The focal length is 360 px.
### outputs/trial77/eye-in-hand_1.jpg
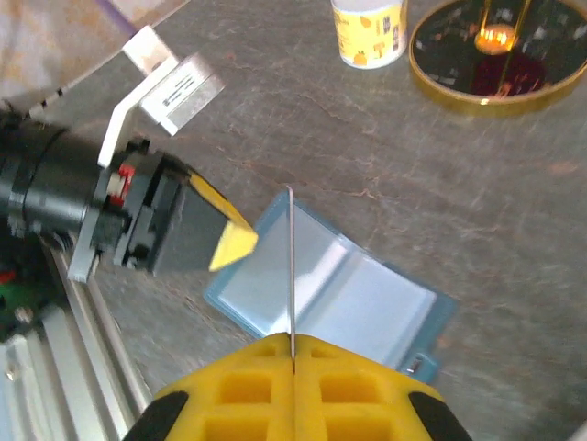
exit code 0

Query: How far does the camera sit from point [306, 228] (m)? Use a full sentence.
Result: Point [306, 228] lies at roughly 0.298 meters from the camera.
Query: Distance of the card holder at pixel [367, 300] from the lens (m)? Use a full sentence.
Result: The image puts the card holder at pixel [367, 300] at a depth of 0.260 meters.
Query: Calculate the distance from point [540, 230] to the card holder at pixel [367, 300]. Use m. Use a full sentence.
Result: The vector from point [540, 230] to the card holder at pixel [367, 300] has a length of 0.138 meters.
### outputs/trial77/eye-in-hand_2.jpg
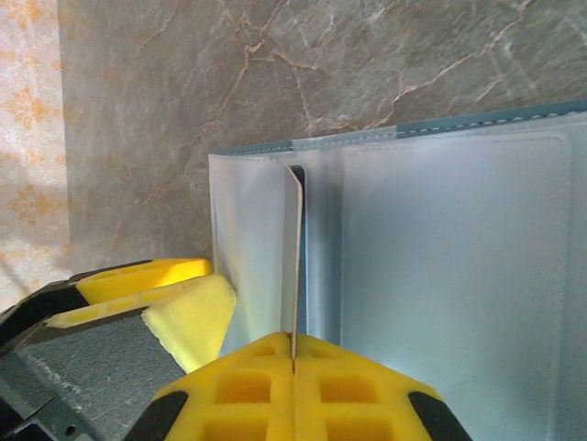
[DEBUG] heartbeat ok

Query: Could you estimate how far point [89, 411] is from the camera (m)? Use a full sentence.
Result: The camera is separated from point [89, 411] by 0.113 meters.
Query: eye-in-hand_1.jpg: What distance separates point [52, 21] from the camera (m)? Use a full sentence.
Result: In camera coordinates, point [52, 21] has a depth of 0.527 meters.
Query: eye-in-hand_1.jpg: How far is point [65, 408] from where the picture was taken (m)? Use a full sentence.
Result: Point [65, 408] has a depth from the camera of 0.291 meters.
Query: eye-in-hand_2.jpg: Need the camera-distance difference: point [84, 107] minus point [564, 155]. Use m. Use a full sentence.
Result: Relative to point [564, 155], point [84, 107] is further back by 0.314 meters.
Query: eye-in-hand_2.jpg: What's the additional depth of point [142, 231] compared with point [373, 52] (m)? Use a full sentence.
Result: Behind point [373, 52], at a greater camera distance, sits point [142, 231], by 0.158 meters.
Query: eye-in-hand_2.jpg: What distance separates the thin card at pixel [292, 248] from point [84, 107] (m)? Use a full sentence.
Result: The estimated distance from point [84, 107] to the thin card at pixel [292, 248] is 0.366 meters.
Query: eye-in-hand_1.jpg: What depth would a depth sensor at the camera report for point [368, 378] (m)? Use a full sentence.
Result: The camera is separated from point [368, 378] by 0.070 meters.
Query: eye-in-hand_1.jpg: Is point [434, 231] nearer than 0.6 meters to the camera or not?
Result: Yep.
